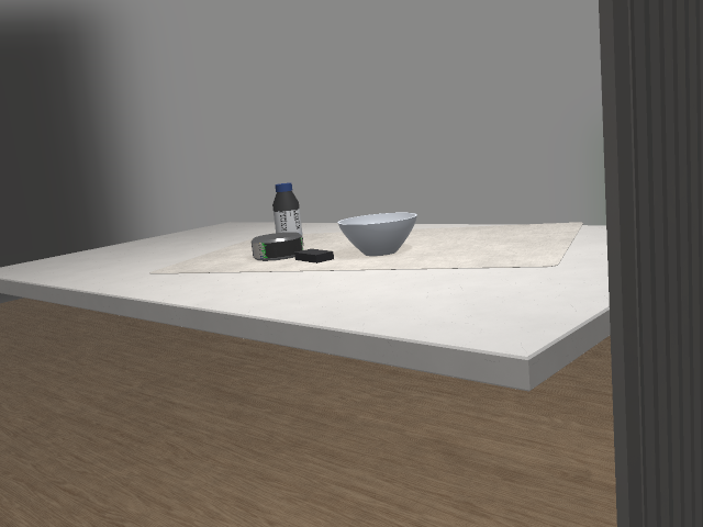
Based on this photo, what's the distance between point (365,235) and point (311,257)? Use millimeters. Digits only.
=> 95
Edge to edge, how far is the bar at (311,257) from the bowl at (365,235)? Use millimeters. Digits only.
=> 30
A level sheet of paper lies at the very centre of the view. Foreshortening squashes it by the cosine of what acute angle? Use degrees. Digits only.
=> 80
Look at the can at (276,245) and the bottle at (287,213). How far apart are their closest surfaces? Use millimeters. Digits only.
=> 27
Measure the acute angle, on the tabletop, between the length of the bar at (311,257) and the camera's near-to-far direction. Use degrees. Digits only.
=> 36
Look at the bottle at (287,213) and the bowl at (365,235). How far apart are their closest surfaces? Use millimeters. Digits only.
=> 138
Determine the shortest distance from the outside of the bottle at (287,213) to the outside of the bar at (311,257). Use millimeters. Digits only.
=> 111
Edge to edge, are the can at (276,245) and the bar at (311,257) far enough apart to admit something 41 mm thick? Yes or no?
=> No.
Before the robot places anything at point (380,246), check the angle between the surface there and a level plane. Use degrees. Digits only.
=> 50
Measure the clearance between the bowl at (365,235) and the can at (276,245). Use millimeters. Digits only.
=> 81
